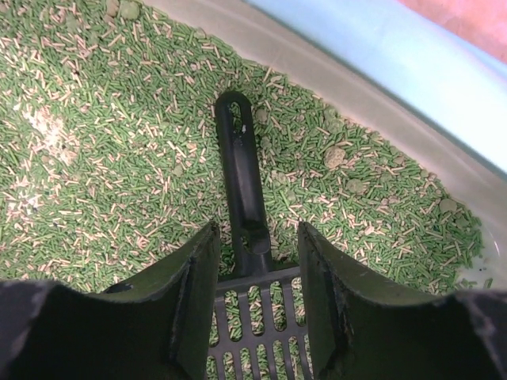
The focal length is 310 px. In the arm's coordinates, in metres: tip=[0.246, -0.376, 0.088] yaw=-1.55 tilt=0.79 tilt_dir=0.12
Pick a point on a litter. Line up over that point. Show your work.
Litter: pixel (120, 119)
Where the gripper would land: (266, 217)
Gap right in the picture: about -0.095 m
Gap up in the picture: about 0.061 m
Picture right, in the arm's axes = (cos(yaw), sin(yaw)) = (cos(-1.55), sin(-1.55)) = (0.021, -1.000)
Picture up, in the arm's axes = (-sin(yaw), cos(yaw)) = (1.000, 0.021)
Move = gap right * picture right + gap up * picture up = -0.095 * (0.021, -1.000) + 0.061 * (1.000, 0.021) = (0.059, 0.096) m
New position = tip + move = (0.246, -0.376) + (0.059, 0.096) = (0.305, -0.280) m
Length of the move = sqrt(0.059^2 + 0.096^2) = 0.113 m
Lined up to begin with (within 0.02 m)? 0.113 >= 0.02, so no
